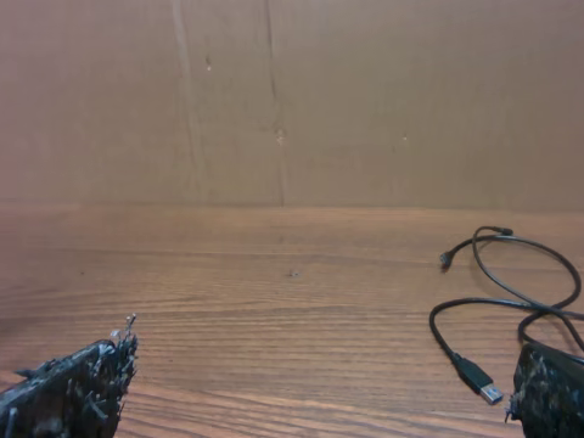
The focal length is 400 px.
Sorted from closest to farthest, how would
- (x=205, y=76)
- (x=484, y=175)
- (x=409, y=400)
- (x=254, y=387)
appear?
(x=409, y=400) < (x=254, y=387) < (x=484, y=175) < (x=205, y=76)

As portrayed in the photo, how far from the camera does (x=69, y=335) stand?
1.339ft

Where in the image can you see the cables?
(523, 292)

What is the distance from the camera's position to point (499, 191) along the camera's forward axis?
22.44 inches

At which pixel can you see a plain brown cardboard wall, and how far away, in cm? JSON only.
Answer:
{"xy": [303, 99], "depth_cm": 58.4}

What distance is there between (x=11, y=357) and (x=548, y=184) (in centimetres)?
68.1

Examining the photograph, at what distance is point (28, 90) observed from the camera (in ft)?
2.240

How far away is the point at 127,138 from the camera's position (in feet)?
2.221

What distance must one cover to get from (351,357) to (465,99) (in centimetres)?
39.5

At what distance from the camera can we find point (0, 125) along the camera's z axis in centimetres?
72.5

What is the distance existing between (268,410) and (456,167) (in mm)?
438

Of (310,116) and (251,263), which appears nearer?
(251,263)

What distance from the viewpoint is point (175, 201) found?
2.318 ft

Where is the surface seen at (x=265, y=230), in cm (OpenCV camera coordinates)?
(-3.7, 1.7, 58.3)

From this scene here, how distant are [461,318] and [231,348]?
0.221 metres

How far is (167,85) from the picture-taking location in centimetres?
62.4

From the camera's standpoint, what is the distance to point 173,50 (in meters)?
0.599

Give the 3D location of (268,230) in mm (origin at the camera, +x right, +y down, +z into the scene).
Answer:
(-33, 17, 583)

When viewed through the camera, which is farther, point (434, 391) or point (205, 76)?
point (205, 76)
